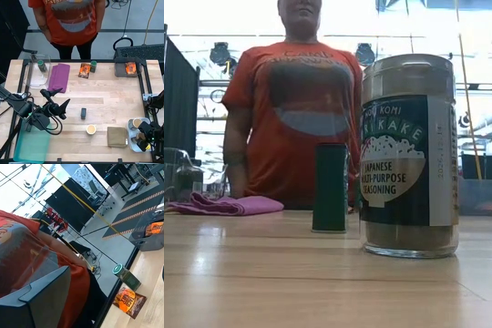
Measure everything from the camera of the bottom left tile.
Up or down relative to the camera picture to get the arm pointing at the green-lidded jar seen at x=125, y=274? Reply in plain English.
=> Move the hand down.
Up or down relative to the camera picture to get the arm pointing at the orange packet seen at x=129, y=300? Reply in plain English.
=> Move the hand down.
how far in front of the tool tip is the green-lidded jar seen at x=125, y=274, along the approach
(in centimetres) Reply in plain English.
=> Estimated 35 cm.
Looking at the image, does the green-lidded jar seen at x=125, y=274 sit to the right of the end effector? Reply YES or NO.
=> YES
How far sideways must you move the gripper to be aligned with the orange packet seen at x=129, y=300 (centimetres)? Reply in plain English.
=> 8 cm to the right, approximately.
How much farther forward along the tool axis is the orange packet seen at x=129, y=300 than the fingertips (centimetres)? Reply in plain English.
=> Looks like 32 cm.
